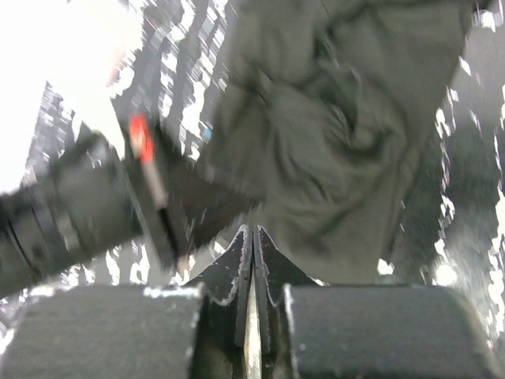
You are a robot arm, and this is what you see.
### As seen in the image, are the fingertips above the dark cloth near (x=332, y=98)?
no

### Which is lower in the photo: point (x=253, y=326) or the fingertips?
point (x=253, y=326)

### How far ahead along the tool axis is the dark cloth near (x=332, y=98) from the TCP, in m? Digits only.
0.179

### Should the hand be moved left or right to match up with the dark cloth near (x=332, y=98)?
right

